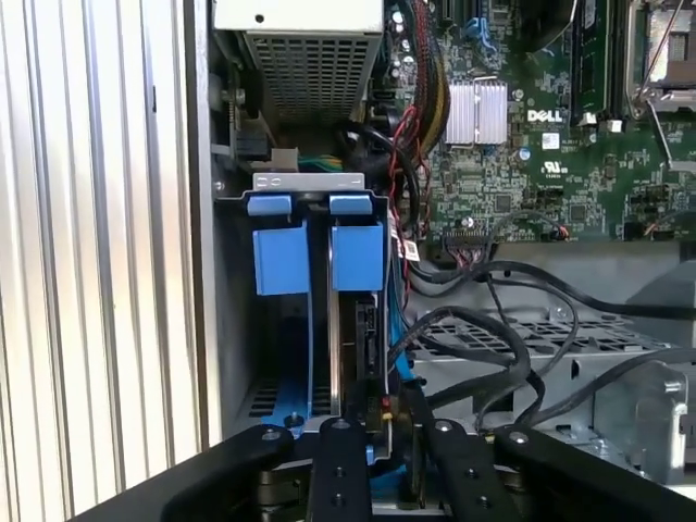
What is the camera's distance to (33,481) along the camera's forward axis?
32.2 centimetres

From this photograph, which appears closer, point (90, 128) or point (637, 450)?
point (637, 450)

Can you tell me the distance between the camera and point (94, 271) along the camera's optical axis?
1.039 ft

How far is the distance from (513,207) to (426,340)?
12.7 cm

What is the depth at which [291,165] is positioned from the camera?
21.9 centimetres

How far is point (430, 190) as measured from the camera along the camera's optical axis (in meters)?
0.309

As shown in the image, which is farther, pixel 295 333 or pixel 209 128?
pixel 295 333

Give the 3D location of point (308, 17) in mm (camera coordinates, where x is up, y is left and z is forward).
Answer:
(91, 14, 156)

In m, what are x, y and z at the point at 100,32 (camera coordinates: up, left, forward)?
(0.168, 0.177, 0.305)

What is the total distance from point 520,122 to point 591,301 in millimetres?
141

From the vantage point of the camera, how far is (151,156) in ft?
1.039

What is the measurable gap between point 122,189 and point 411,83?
0.224m

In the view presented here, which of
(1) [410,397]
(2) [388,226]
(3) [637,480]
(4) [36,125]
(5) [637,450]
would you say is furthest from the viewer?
(4) [36,125]

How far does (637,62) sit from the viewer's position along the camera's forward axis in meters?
0.312

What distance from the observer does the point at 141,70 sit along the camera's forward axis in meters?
0.311

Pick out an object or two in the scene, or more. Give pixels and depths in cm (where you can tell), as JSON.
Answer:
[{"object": "black wire plug", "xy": [381, 413]}, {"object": "disk", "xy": [364, 332], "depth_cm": 18.1}]

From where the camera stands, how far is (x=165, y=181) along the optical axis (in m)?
0.319

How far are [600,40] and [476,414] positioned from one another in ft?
0.846
